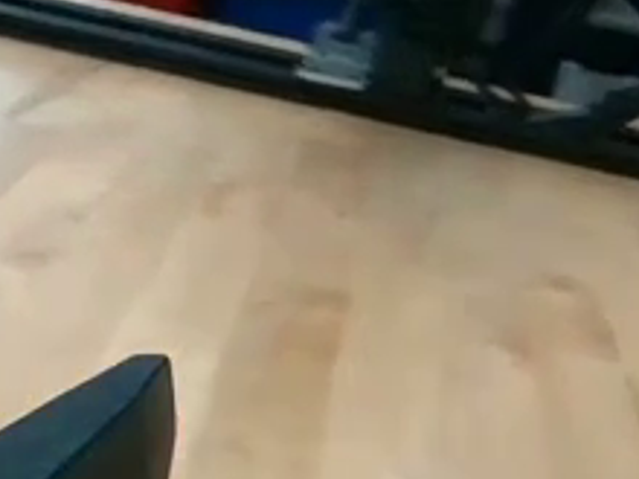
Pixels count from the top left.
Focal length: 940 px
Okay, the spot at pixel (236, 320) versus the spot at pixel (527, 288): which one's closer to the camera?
The spot at pixel (236, 320).
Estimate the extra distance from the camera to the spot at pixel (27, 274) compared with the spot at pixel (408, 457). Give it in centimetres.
About 6.7 cm.
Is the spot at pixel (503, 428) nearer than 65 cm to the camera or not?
Yes.
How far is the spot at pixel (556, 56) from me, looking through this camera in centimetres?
About 101.3 cm.
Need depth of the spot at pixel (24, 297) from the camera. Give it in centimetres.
About 41.4 cm.
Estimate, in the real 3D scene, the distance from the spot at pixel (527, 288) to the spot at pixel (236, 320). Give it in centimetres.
About 17.5 cm.
